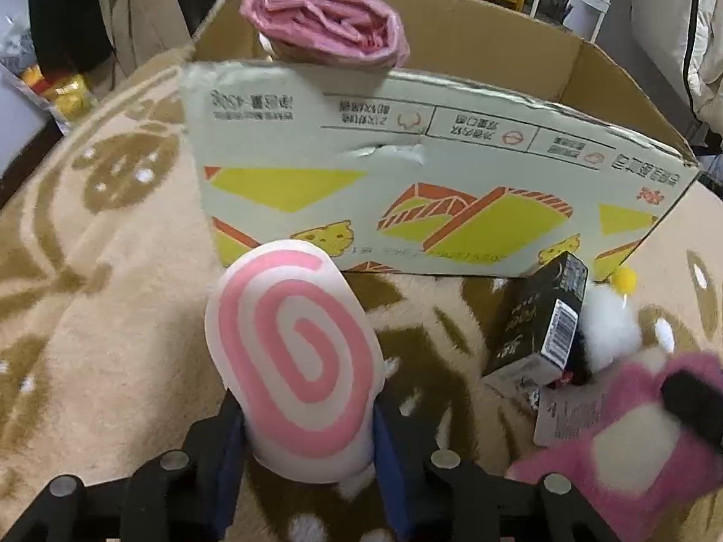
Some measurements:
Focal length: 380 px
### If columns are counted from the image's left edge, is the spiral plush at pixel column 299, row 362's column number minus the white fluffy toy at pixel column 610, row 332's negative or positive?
negative

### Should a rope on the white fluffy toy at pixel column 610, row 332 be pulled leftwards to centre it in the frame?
yes

